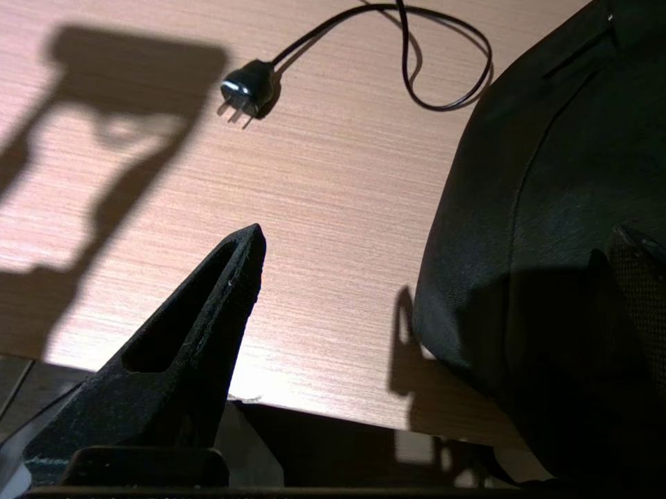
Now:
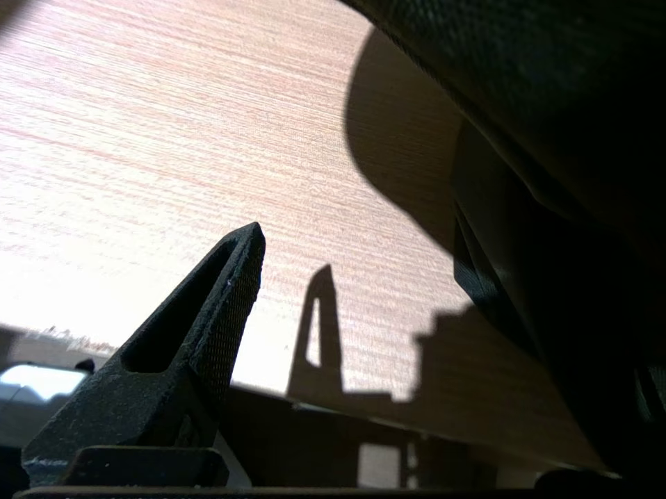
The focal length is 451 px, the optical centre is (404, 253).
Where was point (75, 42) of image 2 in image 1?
[164, 197]
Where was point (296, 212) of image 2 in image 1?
[308, 301]
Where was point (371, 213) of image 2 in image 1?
[354, 299]
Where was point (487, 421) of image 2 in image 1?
[426, 423]
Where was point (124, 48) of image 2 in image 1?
[194, 198]
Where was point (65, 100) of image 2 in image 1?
[163, 238]
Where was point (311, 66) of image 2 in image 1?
[312, 198]
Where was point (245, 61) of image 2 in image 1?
[270, 199]
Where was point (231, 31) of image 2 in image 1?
[259, 178]
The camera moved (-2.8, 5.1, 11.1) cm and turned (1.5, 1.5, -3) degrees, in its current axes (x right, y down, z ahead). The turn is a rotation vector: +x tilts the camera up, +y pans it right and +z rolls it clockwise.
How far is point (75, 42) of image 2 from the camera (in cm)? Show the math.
In image 1: (164, 197)
Lens distortion: small
With the camera's turn undone = (164, 197) rotated by (-1.5, -1.5, 3) degrees = (152, 195)
Shift in y = 195 − 42 = 153 px
Pixels from centre = 195 − 253 = -58 px
Depth = (focal length × move down − pixels from centre × move ahead) ÷ shift = (451 × 5.1 − (-58) × 11.1) ÷ 153 = (2300.1 − (-643.8)) ÷ 153 = 2943.9 ÷ 153 = 19.2 cm
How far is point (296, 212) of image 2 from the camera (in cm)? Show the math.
In image 1: (308, 301)
Lens distortion: small
With the camera's turn undone = (308, 301) rotated by (-1.5, -1.5, 3) degrees = (293, 308)
Shift in y = 308 − 212 = 96 px
Pixels from centre = 308 − 253 = 55 px
Depth = (focal length × move down − pixels from centre × move ahead) ÷ shift = (451 × 5.1 − 55 × 11.1) ÷ 96 = (2300.1 − 610.5) ÷ 96 = 1689.6 ÷ 96 = 17.6 cm
